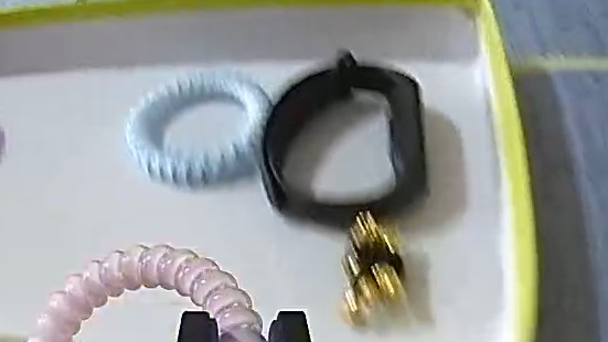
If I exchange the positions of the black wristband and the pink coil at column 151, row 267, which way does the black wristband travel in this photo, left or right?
Left
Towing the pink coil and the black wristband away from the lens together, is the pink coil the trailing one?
Yes
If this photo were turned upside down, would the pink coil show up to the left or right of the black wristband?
Right
